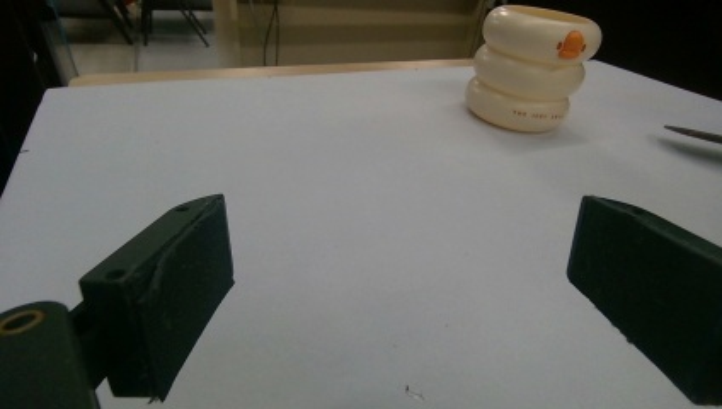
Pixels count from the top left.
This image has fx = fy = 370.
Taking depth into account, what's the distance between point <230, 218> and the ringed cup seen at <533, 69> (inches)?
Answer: 11.1 inches
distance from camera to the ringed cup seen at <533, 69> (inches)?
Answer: 12.6 inches
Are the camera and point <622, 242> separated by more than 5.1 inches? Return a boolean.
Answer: false
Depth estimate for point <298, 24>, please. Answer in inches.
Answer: 58.9 inches
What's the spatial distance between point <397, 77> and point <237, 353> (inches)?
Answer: 15.5 inches
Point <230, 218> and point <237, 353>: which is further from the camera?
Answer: point <230, 218>
